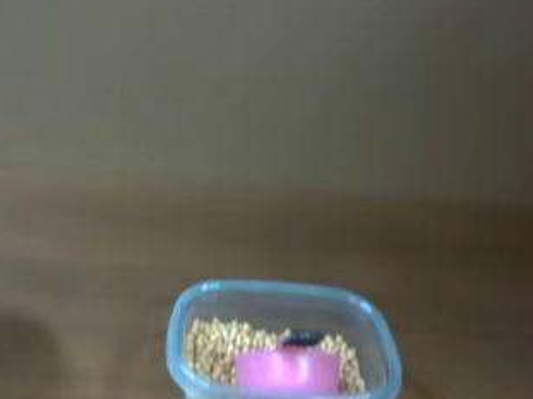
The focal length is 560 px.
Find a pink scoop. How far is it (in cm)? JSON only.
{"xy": [288, 369], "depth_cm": 35.9}
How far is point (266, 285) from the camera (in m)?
0.43
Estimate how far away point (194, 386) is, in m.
0.35
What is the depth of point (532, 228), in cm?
68.1
